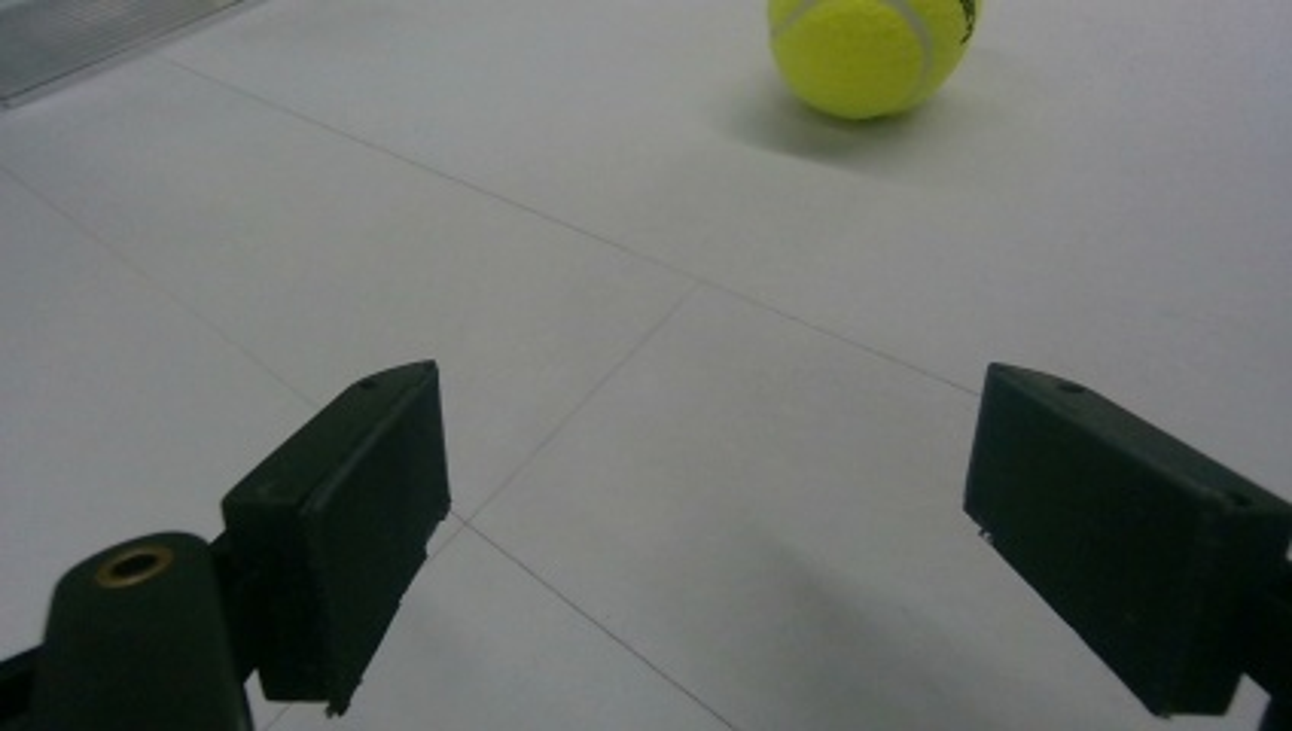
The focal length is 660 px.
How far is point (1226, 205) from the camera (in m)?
0.19
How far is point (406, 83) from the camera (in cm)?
29.1
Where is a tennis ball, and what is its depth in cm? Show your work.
Position in the image: (866, 53)
Edges: (775, 59), (958, 59)
Span in the image = 958 − 775 = 183 px
Physical span ≈ 5.6 cm
Distance = focal length × physical span ÷ span in the image = 660 × 5.6 ÷ 183 = 20.2 cm
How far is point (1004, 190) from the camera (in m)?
0.20
